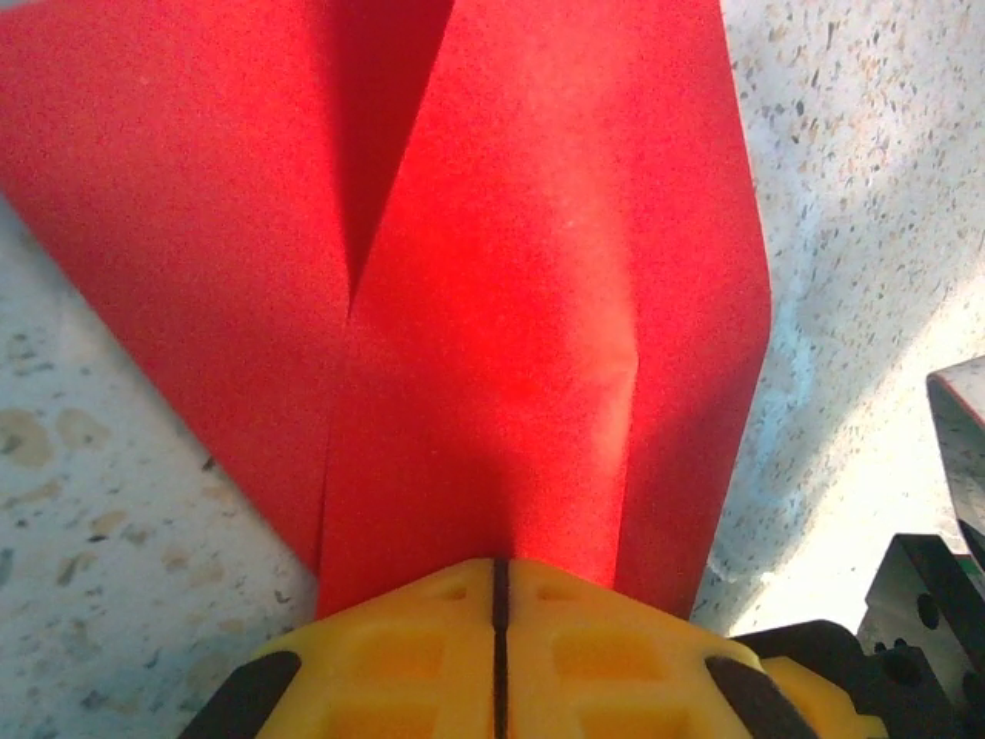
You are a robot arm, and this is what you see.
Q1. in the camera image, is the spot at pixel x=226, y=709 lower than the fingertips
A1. Yes.

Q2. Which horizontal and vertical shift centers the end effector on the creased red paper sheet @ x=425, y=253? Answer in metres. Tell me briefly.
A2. Roughly 0.009 metres left and 0.053 metres up.

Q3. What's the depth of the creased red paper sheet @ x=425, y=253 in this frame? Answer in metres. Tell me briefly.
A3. About 0.071 metres.

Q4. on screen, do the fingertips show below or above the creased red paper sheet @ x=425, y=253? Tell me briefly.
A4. The fingertips appear below the creased red paper sheet @ x=425, y=253 in the 2D image.

